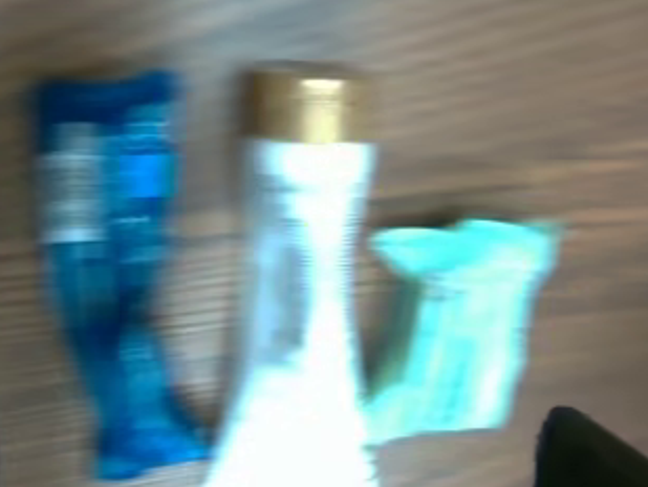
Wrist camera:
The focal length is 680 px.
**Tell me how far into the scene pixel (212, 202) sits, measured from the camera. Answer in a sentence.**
Its depth is about 0.305 m.

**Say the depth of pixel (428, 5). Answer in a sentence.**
It's about 0.298 m away.

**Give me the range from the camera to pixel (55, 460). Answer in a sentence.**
I'd estimate 0.328 m.

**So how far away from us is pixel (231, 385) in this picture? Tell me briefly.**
0.336 m from the camera.

